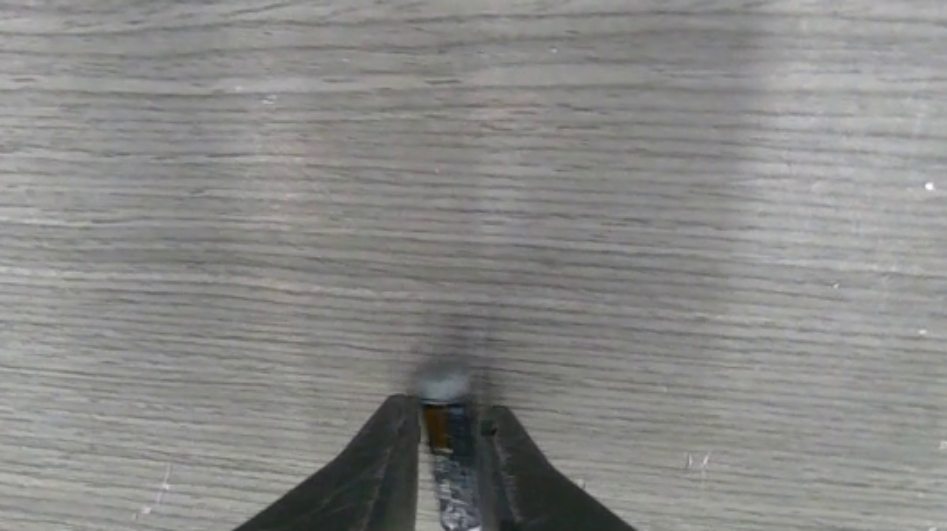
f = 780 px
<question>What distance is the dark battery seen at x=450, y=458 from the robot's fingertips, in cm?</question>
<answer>0.8 cm</answer>
